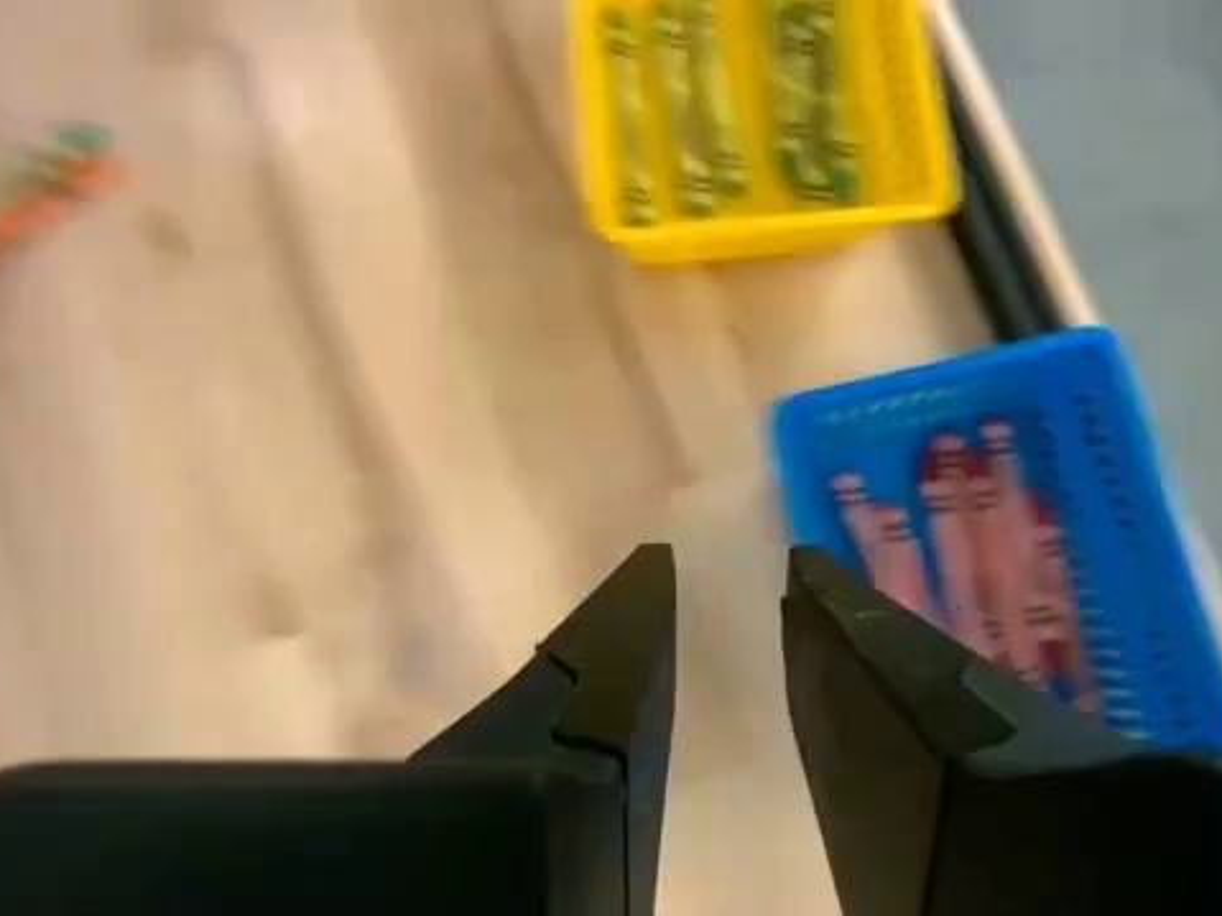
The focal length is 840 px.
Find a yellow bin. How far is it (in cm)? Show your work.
Position in the image: (914, 113)
Edges: (577, 132), (947, 132)
Size in pixels = 947 − 577 = 370 px
Real size ≈ 11.8 cm
Distance = focal length × real size ÷ size in pixels = 840 × 11.8 ÷ 370 = 26.8 cm
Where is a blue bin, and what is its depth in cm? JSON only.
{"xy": [1016, 521], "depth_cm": 29.2}
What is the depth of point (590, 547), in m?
0.292
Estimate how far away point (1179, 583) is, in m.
0.246
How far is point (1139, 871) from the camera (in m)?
0.042
